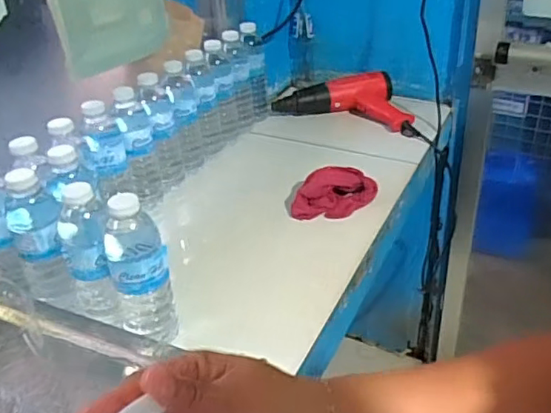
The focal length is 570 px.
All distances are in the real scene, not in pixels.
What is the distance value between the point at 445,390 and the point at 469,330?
165.8cm

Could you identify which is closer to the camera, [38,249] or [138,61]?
[38,249]

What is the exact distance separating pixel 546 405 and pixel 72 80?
752 millimetres

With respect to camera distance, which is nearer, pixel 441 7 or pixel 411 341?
pixel 441 7

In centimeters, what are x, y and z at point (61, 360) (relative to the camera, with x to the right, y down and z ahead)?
(-21.9, 15.8, 61.4)

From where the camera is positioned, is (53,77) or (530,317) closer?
(53,77)

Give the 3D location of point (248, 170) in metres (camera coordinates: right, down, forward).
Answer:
(-0.049, -0.070, 1.099)

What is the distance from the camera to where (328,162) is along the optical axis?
110.7 cm

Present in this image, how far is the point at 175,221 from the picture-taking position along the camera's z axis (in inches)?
41.32

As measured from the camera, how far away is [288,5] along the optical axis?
1.251 meters

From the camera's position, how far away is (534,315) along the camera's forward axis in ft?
6.388

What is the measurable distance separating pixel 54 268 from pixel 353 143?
2.038ft

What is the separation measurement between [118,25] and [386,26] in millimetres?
651

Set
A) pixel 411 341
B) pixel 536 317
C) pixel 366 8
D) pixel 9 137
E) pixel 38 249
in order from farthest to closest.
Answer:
pixel 536 317 → pixel 411 341 → pixel 366 8 → pixel 9 137 → pixel 38 249

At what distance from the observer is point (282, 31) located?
4.229 feet

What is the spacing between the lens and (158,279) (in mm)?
647

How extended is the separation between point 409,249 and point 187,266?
0.648 meters

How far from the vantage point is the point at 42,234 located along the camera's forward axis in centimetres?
69.1

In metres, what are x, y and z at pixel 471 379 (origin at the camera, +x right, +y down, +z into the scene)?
(0.129, 0.113, 0.362)

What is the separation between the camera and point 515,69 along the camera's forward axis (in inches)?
42.04

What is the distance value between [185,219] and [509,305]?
139.3 cm

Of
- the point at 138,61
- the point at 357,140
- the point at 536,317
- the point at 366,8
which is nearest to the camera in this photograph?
the point at 138,61

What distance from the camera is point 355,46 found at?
133.5cm
